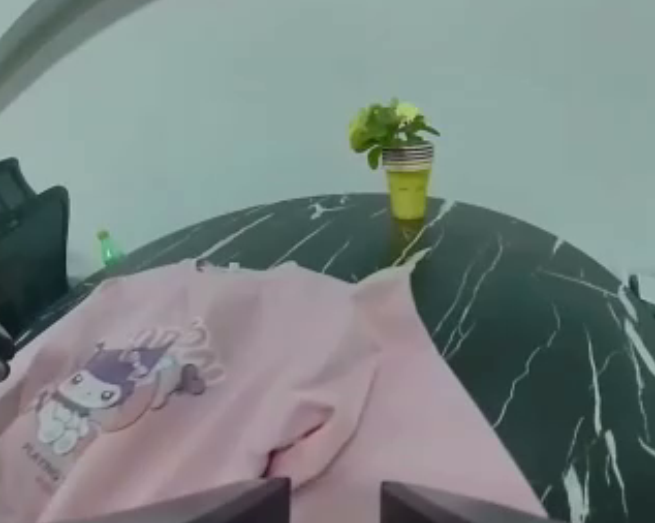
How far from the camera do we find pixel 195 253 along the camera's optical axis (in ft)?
1.582

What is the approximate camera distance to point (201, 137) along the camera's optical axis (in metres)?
0.903

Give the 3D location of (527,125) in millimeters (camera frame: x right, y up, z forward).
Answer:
(491, 363, 695)

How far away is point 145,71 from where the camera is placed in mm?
840

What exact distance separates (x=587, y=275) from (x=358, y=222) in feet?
1.027

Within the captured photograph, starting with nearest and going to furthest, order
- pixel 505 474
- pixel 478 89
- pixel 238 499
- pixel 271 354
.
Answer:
pixel 238 499
pixel 505 474
pixel 271 354
pixel 478 89

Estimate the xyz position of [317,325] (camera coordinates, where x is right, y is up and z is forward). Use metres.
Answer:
(-0.009, -0.052, 0.248)

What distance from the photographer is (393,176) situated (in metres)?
0.437

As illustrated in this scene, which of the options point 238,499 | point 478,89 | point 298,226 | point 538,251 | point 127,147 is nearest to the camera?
point 238,499

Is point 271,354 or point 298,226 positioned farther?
point 298,226

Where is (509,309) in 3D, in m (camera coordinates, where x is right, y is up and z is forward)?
(0.157, -0.036, 0.242)

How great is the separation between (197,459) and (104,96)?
1.216 metres

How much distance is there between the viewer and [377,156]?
0.452 metres

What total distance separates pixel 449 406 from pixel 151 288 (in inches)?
14.21

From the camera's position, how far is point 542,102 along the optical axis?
66.1 centimetres

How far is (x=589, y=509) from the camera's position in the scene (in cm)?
9.2

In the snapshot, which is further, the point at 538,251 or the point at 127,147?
the point at 127,147

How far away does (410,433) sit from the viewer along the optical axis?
0.149 meters

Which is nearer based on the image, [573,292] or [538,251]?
[573,292]

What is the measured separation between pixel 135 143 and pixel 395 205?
0.940 metres

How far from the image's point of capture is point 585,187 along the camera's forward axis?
708mm

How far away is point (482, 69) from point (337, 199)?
496 millimetres

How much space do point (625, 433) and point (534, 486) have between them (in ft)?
0.249
